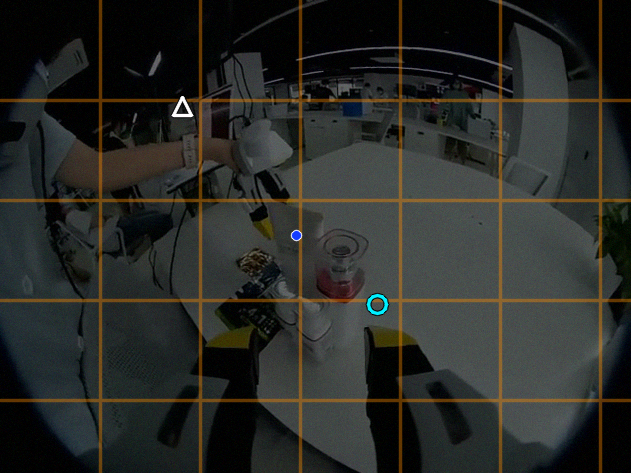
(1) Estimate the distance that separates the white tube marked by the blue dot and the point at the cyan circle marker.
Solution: 19 centimetres
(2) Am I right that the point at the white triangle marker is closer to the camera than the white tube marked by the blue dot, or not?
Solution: No
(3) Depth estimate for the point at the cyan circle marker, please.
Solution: 29 centimetres
